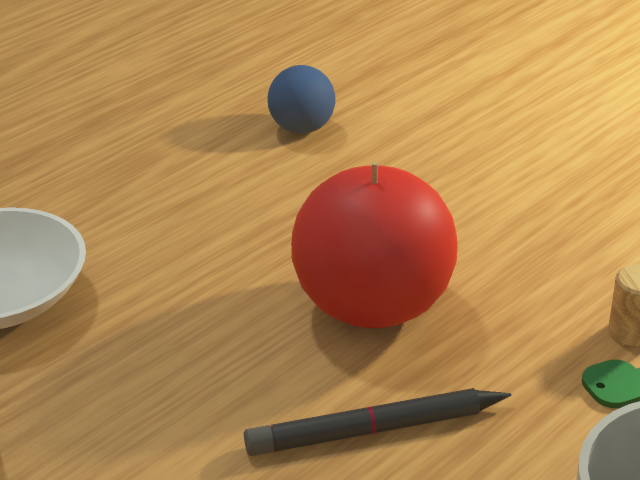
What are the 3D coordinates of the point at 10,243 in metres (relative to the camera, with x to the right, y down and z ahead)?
(-0.158, 0.002, 0.666)

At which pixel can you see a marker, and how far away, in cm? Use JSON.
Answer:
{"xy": [368, 420], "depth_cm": 55.7}

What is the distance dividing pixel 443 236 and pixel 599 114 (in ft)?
0.76

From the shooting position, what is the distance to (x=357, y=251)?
1.893ft

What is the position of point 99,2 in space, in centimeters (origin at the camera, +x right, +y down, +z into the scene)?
(-15.5, -16.7, 91.5)

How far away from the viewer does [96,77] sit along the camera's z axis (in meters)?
0.83

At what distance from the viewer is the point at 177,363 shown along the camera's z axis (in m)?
0.60

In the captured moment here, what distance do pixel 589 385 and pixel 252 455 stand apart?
15.5cm

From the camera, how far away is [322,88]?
29.35 inches

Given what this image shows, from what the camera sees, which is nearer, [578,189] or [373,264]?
[373,264]

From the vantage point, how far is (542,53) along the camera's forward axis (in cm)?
84.4

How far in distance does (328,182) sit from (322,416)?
0.11 metres

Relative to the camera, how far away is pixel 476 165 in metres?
0.74

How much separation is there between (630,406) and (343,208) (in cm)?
17.8

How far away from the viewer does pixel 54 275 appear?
650 mm

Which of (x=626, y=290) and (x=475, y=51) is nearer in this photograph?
(x=626, y=290)

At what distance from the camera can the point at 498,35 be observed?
86.5cm

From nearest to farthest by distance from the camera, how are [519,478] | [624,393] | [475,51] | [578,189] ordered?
[519,478] → [624,393] → [578,189] → [475,51]
